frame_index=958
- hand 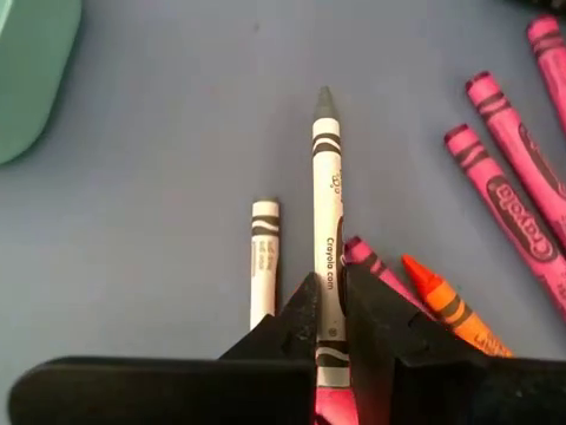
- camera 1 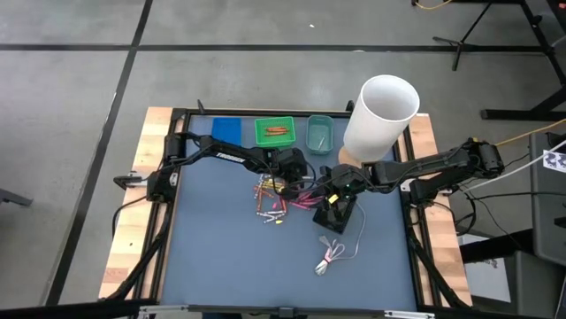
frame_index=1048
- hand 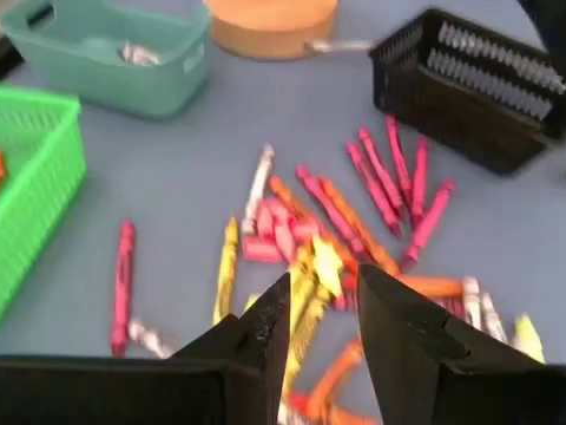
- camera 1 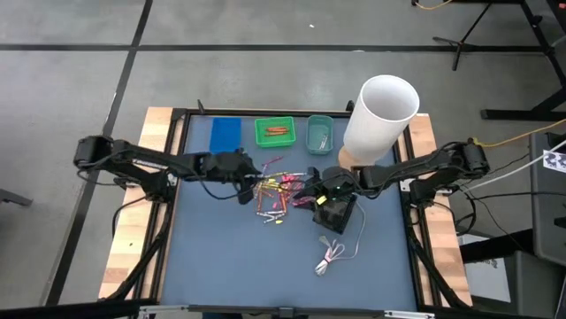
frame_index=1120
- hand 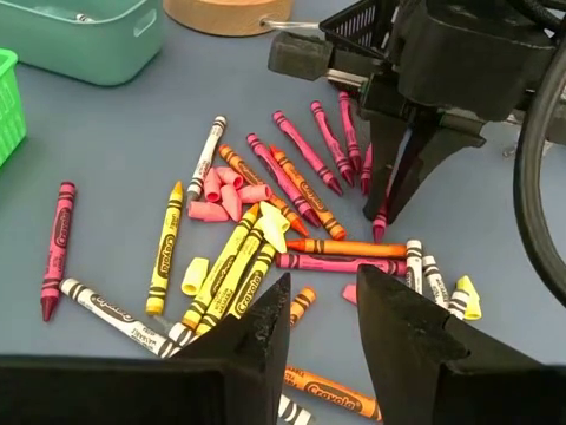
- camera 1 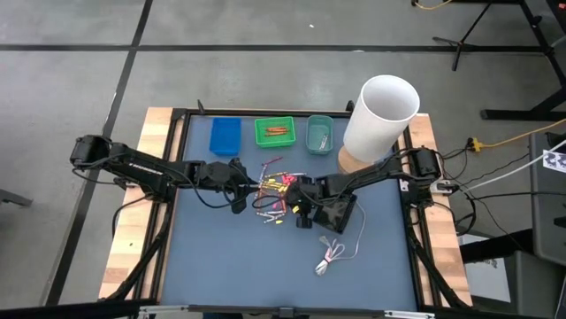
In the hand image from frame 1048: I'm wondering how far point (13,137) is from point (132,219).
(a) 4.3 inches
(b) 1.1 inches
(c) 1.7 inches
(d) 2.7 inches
a
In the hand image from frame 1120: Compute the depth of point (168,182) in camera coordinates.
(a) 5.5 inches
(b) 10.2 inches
b
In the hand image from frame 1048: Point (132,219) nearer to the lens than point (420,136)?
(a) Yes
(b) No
a
